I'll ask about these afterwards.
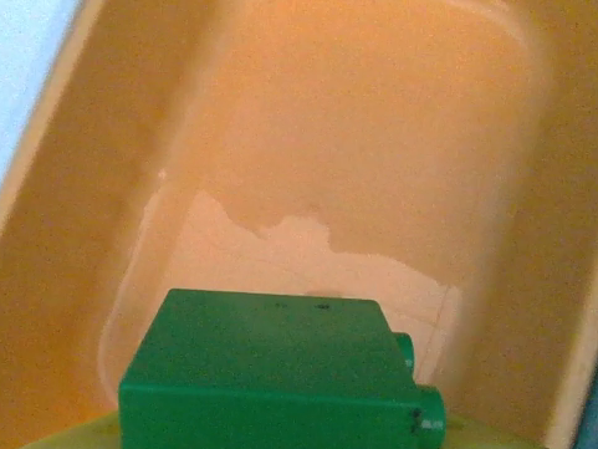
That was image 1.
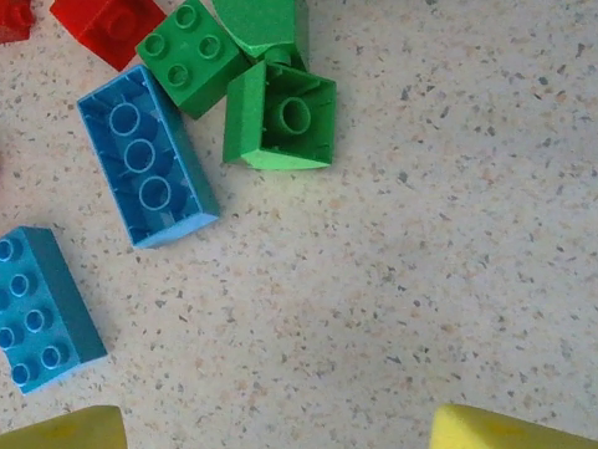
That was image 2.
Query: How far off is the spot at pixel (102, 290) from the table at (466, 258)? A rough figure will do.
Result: 0.15 metres
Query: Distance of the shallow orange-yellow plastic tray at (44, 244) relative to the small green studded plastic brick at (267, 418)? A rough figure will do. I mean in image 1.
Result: 0.12 metres
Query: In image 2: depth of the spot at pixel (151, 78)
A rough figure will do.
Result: 0.19 metres
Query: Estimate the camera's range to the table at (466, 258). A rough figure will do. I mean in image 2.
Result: 0.18 metres
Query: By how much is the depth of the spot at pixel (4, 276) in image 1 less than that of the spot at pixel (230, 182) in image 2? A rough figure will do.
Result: 0.06 metres
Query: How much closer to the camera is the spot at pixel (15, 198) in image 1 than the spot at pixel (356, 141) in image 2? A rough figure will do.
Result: 0.06 metres
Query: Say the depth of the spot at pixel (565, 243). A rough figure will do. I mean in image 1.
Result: 0.15 metres
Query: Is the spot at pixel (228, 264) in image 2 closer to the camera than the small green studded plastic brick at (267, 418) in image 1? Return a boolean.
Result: False
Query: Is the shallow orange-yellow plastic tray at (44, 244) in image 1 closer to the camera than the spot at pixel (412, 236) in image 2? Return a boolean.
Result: True
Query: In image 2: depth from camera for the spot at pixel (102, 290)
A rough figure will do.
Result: 0.21 metres
